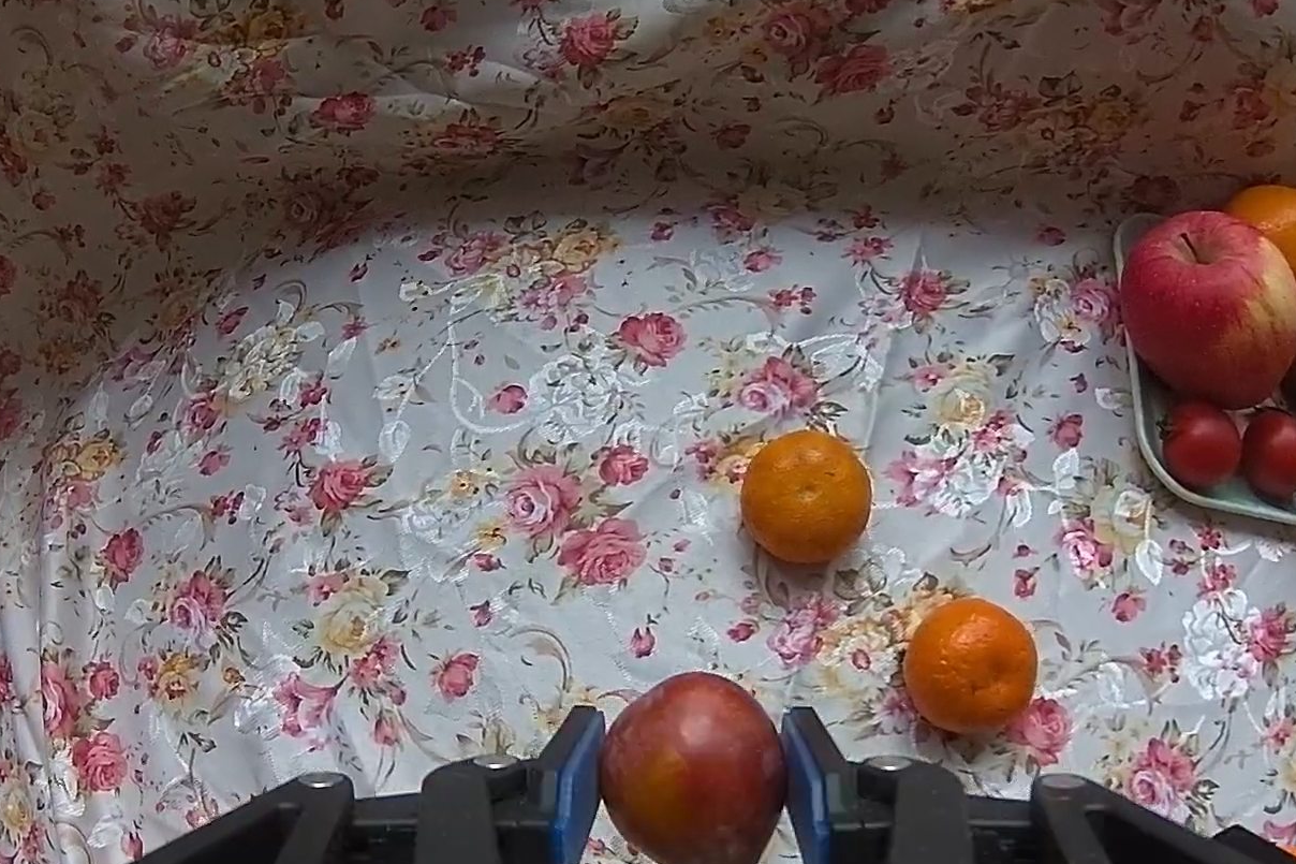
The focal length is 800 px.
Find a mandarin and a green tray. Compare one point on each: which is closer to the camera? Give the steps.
Mandarin: pixel (808, 482), depth ~ 24.9 cm
Green tray: pixel (1231, 496), depth ~ 27.8 cm
Depths: 24.9 < 27.8
Closer: mandarin
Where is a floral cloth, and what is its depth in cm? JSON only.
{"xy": [343, 259], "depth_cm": 32.7}
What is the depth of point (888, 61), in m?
0.26
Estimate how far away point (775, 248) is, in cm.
31.9
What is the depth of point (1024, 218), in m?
0.32
